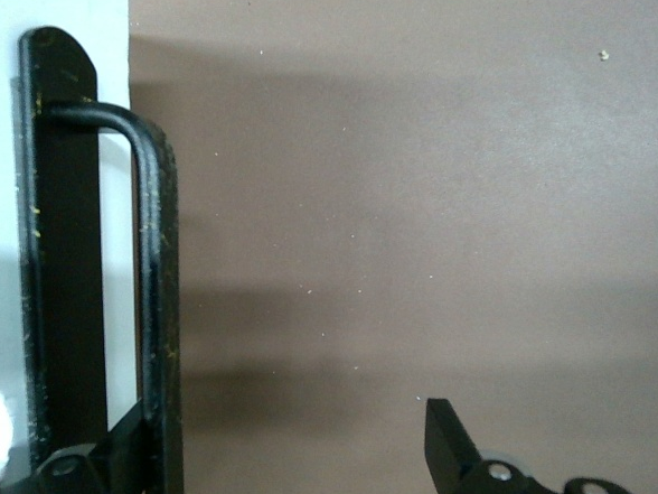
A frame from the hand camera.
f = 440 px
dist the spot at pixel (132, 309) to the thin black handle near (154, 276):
60 millimetres
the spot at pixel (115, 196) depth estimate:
162 millimetres
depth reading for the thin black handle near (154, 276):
117 millimetres
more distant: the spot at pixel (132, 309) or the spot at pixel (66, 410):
The spot at pixel (132, 309)
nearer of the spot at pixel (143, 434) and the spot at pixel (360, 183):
The spot at pixel (143, 434)
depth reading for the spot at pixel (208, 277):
287 millimetres
